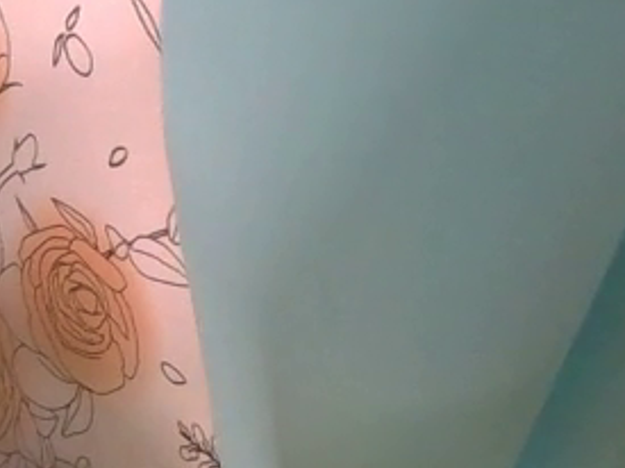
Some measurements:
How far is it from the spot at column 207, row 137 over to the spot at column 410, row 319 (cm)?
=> Roughly 3.3 cm in a straight line.
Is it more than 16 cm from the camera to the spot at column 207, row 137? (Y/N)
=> N.
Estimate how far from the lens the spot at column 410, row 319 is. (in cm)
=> The camera is 9.3 cm from the spot at column 410, row 319.
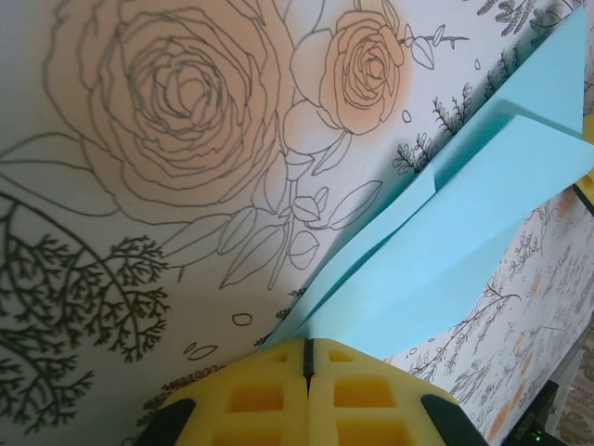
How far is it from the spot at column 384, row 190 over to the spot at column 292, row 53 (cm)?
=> Roughly 4.6 cm in a straight line.
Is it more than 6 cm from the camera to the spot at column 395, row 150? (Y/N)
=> Y.
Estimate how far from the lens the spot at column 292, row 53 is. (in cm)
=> The camera is 6.7 cm from the spot at column 292, row 53.
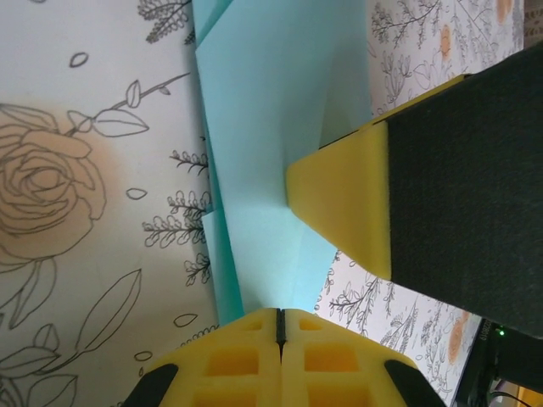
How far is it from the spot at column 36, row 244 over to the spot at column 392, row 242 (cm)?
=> Roughly 7.3 cm in a straight line.
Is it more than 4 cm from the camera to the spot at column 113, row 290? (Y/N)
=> Y.
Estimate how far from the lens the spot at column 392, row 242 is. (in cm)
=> The camera is 7.2 cm from the spot at column 392, row 242.
